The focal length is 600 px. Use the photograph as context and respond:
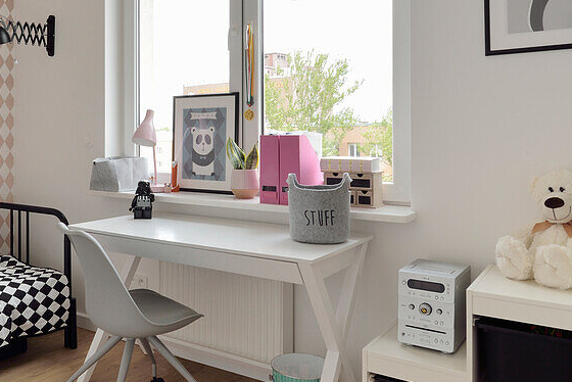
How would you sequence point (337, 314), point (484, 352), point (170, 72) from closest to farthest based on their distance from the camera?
point (484, 352)
point (337, 314)
point (170, 72)

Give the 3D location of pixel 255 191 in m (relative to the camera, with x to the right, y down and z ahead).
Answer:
(-0.15, 0.00, 2.79)

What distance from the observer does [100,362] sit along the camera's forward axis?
2963 mm

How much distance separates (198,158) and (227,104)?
33 centimetres

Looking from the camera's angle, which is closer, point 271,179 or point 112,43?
point 271,179

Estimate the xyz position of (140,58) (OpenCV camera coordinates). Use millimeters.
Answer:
(-832, -757, 3285)

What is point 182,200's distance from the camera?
116 inches

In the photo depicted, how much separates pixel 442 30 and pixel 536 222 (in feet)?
2.51

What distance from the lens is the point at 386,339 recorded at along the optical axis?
2.27 m

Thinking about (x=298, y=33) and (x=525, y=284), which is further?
(x=298, y=33)

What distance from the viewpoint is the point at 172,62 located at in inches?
126

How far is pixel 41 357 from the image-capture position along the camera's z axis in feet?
9.75

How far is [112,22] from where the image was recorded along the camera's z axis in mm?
3232

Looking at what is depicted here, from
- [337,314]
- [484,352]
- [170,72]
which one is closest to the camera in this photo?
[484,352]

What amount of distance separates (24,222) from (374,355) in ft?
7.93

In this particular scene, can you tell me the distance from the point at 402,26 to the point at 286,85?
0.60 meters

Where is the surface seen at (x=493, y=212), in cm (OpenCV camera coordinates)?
(73, 7, 232)

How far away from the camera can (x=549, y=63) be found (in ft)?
7.21

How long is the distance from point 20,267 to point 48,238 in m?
0.47

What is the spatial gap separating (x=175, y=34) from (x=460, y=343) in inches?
80.5

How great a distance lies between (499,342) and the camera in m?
1.96

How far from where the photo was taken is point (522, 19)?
7.26ft

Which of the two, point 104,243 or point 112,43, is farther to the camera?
point 112,43
